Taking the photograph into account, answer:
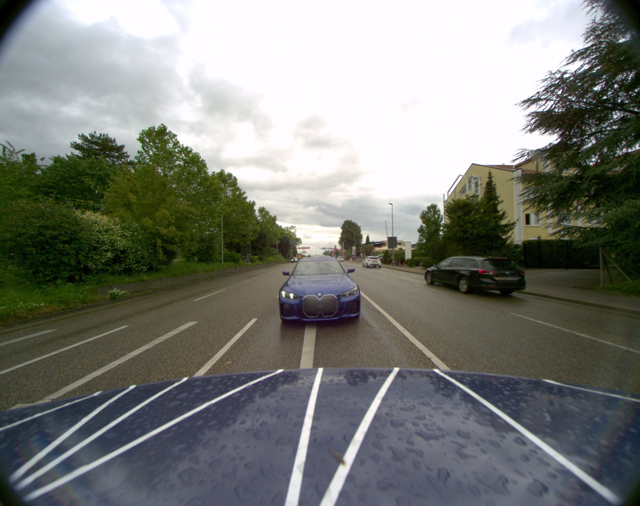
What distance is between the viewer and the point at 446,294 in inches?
362

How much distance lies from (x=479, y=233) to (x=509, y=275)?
37.2 feet

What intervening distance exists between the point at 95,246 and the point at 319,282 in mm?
10134

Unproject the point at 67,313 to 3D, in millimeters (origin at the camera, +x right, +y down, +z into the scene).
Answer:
(-8394, 1919, 7429)

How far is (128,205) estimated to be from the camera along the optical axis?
12.5 meters

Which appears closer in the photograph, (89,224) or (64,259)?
(64,259)

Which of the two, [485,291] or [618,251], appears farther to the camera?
[618,251]

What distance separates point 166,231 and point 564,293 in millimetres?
18856

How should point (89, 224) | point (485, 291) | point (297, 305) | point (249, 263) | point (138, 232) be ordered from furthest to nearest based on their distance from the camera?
point (249, 263) > point (138, 232) > point (89, 224) > point (485, 291) > point (297, 305)

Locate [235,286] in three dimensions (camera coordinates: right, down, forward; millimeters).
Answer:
(-5125, 1831, 13424)

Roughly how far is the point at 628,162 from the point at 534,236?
78.9 feet

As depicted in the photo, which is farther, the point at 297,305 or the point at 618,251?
the point at 618,251

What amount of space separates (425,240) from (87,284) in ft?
157

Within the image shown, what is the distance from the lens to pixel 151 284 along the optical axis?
38.2ft

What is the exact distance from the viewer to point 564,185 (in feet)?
28.7

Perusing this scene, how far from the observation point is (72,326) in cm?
626

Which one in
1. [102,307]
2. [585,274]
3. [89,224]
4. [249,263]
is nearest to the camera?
[102,307]

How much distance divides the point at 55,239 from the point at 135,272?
143 inches

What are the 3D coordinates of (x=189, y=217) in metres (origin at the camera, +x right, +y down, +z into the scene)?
(-7.67, -2.20, 13.12)

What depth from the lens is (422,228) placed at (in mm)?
45655

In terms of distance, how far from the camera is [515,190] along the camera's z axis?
85.9 feet

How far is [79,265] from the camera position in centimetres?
951

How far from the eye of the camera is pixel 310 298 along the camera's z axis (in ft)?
15.3
